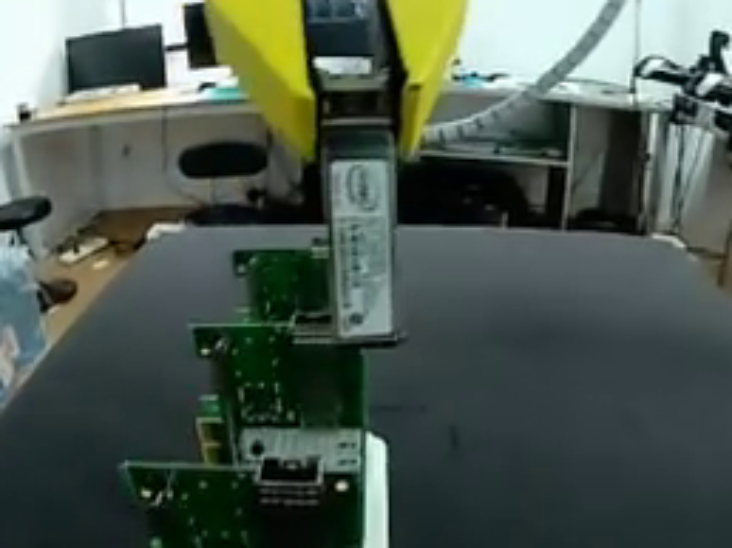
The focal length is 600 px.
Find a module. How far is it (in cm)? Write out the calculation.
Location: (259, 523)
Opposite edges: (126, 474), (361, 474)
Size in pixels = 361 - 126 = 235 px
Real size ≈ 6.4 cm
Depth = focal length × real size / size in pixels = 600 × 6.4 / 235 = 16.3 cm
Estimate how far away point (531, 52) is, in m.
2.494
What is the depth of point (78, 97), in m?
2.781
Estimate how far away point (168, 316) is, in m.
0.547
